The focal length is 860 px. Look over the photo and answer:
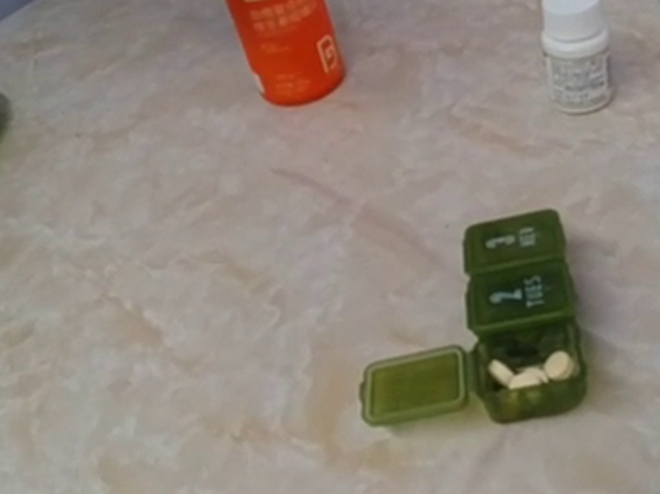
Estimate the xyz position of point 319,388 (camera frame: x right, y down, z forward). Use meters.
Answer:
(-0.004, 0.057, 0.346)

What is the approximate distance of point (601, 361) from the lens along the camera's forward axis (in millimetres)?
318

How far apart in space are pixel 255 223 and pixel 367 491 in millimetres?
170

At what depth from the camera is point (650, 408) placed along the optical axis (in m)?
0.297

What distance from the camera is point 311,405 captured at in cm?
34.1

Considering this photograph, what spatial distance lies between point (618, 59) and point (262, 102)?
20.9cm

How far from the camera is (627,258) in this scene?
0.351 metres

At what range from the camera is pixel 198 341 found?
15.10 inches

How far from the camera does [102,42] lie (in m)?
0.639

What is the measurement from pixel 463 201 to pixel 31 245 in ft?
0.789

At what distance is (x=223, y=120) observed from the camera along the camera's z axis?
512 mm

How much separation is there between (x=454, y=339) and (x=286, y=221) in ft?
0.396

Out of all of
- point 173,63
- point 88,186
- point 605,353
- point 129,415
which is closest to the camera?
point 605,353

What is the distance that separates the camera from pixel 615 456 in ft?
0.943

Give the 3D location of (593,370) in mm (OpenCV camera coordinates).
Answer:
(100, 47, 316)

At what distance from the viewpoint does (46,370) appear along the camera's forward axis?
1.299 feet

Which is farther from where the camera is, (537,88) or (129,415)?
(537,88)

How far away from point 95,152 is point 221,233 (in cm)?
13.8

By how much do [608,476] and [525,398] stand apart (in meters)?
0.040

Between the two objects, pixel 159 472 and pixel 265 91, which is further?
pixel 265 91

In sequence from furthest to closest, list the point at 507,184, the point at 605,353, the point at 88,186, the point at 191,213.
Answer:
the point at 88,186, the point at 191,213, the point at 507,184, the point at 605,353

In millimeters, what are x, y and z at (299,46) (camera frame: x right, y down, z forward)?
(-17, -112, 476)

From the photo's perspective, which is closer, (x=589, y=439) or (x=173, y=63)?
(x=589, y=439)
